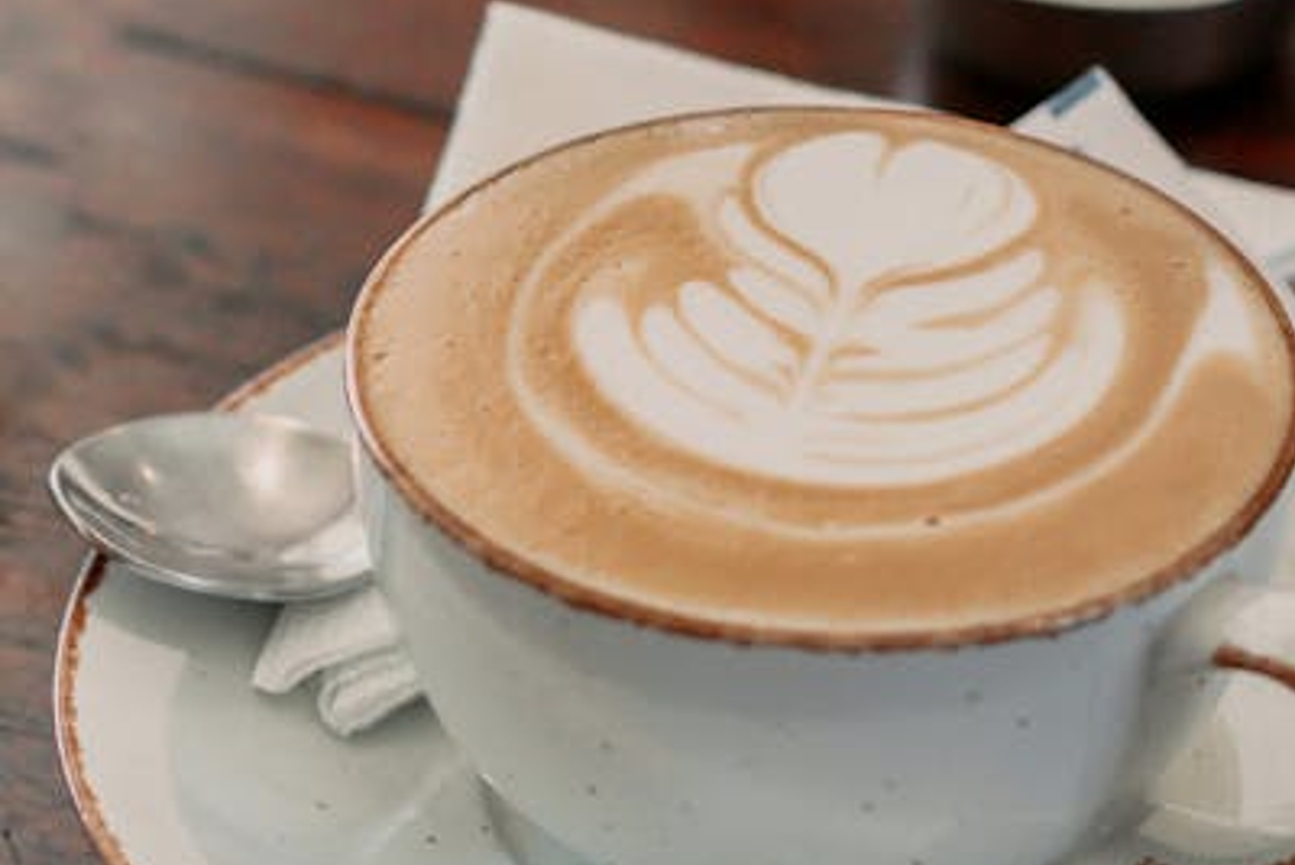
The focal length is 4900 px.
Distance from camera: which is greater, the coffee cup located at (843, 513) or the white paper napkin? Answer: the white paper napkin
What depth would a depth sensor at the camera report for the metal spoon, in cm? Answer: 54.6 cm
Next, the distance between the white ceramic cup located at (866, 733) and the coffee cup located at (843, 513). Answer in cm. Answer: 2.4 cm
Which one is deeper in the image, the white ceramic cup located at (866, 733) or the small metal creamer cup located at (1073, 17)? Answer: the small metal creamer cup
